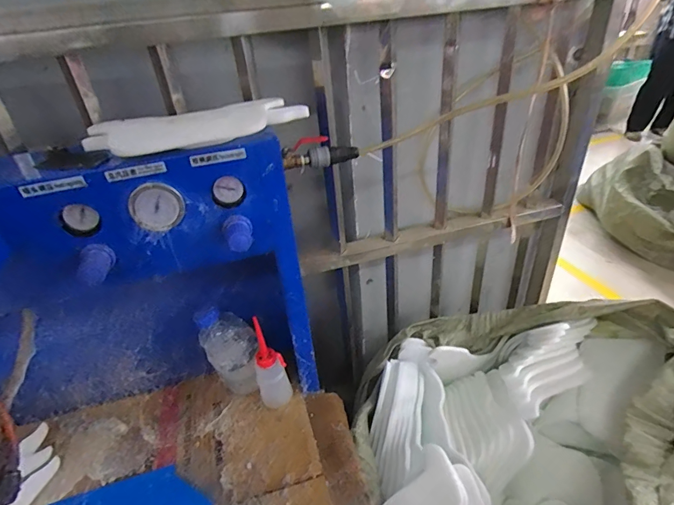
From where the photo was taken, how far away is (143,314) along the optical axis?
63.4 centimetres

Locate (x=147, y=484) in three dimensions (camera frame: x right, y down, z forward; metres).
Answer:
(-0.273, 0.335, 0.574)

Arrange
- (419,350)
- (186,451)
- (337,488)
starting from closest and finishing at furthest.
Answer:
(337,488) < (186,451) < (419,350)

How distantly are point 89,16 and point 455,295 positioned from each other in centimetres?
80.8

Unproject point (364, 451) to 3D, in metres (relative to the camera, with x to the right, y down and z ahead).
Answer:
(0.045, 0.323, 0.647)

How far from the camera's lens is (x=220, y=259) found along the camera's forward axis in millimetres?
512

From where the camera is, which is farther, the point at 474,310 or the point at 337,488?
the point at 474,310

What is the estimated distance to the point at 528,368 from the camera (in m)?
0.671

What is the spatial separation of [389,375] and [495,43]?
58.2 centimetres

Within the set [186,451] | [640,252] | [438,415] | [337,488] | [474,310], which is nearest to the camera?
[337,488]

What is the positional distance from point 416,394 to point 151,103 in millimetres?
714

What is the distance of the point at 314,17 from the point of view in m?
0.512

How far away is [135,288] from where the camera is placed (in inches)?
23.62

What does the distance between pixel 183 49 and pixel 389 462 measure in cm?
69.7

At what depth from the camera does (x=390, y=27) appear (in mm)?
556

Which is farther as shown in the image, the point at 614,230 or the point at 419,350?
the point at 614,230

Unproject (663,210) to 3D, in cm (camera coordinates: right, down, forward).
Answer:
(141.8, -18.1, 172.7)

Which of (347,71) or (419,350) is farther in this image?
(419,350)

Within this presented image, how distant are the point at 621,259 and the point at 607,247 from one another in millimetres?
81

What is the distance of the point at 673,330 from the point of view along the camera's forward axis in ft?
1.917

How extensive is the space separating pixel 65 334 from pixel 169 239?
291mm

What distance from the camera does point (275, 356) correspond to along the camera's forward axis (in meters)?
0.616

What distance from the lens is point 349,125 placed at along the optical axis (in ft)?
2.080
